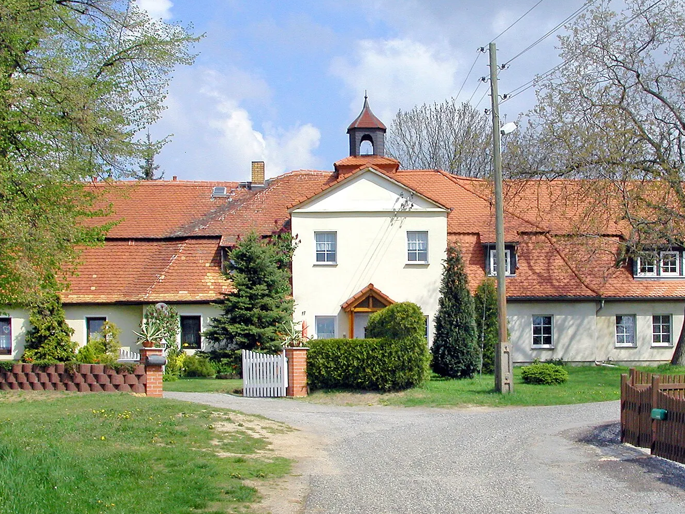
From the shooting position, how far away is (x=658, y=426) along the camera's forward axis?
13.8 meters

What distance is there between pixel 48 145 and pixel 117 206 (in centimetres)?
1534

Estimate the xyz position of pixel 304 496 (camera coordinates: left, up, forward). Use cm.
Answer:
(48, -307, 1111)

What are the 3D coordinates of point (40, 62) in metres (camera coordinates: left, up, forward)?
(8.18, 5.27, 23.81)

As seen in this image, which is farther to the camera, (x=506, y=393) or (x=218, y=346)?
(x=218, y=346)

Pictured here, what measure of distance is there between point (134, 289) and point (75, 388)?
38.1 ft

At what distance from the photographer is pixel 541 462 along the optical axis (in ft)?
44.7

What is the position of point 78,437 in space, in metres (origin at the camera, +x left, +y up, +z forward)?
(4.09, -2.80, 13.61)

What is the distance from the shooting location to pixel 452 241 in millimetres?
34016

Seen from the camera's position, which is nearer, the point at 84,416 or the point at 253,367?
the point at 84,416

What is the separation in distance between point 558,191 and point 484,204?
13.6 ft

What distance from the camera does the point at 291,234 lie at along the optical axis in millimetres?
33198

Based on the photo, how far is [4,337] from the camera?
1337 inches

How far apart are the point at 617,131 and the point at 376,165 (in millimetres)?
11419

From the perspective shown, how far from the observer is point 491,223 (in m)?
34.4

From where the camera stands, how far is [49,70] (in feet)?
76.3

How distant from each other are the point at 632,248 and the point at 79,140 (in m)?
18.1

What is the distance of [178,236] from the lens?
118ft

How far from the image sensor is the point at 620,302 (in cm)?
3400

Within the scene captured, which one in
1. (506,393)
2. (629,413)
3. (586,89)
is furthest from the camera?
(586,89)

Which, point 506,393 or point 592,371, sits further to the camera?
point 592,371

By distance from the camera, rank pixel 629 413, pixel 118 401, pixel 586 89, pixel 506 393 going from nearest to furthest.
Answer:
pixel 629 413, pixel 118 401, pixel 506 393, pixel 586 89

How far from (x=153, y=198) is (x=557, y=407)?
899 inches
